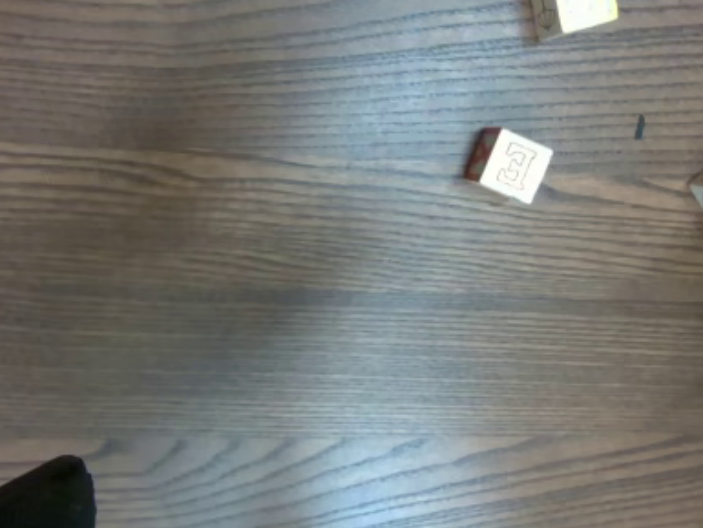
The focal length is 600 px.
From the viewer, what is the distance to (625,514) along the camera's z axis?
383 millimetres

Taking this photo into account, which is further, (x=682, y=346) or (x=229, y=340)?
(x=682, y=346)

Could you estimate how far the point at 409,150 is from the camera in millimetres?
321

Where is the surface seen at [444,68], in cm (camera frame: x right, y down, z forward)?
(5.0, -10.3, 31.4)

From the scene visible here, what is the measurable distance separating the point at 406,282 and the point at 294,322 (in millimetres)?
67

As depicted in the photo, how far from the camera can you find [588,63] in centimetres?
31.8

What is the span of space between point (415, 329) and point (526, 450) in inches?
4.39

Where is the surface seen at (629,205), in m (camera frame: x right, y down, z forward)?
(0.163, -0.034, 0.337)

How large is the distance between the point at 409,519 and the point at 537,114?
25.8cm

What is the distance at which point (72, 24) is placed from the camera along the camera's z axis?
29.7cm

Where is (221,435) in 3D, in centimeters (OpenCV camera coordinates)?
(-7.5, 10.0, 34.8)

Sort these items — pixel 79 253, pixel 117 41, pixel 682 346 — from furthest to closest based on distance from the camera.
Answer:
pixel 682 346, pixel 79 253, pixel 117 41

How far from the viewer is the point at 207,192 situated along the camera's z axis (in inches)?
12.53

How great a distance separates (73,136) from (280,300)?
13.3 cm

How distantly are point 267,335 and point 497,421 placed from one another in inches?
5.94

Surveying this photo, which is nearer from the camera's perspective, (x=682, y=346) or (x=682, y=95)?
(x=682, y=95)

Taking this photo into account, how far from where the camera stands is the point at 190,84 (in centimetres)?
30.7

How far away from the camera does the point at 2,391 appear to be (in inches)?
13.11

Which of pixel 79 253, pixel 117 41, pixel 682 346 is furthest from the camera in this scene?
pixel 682 346

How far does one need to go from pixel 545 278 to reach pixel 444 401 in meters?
0.095

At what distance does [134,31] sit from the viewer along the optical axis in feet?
0.983

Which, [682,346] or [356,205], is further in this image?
[682,346]

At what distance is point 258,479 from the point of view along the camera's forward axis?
356mm
